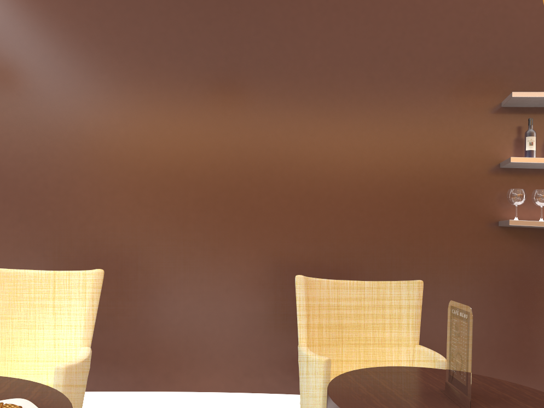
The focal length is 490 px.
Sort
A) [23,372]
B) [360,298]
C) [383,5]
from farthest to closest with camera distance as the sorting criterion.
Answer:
[383,5], [360,298], [23,372]

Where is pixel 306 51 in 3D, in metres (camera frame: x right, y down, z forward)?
(0.26, -1.14, 3.62)

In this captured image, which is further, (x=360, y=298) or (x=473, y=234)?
(x=473, y=234)

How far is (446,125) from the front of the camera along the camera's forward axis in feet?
11.7

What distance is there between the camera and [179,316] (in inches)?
134

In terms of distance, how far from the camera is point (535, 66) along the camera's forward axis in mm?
3509

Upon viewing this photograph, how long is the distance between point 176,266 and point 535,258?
2.52 metres

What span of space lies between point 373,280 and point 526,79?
5.97ft

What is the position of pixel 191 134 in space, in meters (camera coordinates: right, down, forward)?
(-0.58, -0.50, 3.48)

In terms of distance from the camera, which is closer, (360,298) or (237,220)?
(360,298)

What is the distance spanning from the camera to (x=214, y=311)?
11.3ft

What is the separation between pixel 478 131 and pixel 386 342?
5.81ft

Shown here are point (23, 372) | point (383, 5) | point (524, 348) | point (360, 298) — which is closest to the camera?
point (23, 372)

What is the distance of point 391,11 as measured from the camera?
12.0ft

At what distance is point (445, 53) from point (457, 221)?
1246mm

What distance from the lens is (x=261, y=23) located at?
3.60 m

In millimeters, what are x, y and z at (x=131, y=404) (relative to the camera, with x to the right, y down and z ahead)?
(-971, 1384, 3345)

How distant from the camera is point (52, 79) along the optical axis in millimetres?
3319

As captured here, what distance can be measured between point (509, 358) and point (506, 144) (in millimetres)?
1511

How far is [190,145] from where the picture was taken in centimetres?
348

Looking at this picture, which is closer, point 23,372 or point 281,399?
point 23,372

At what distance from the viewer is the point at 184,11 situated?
353 cm

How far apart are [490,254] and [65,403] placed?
297cm
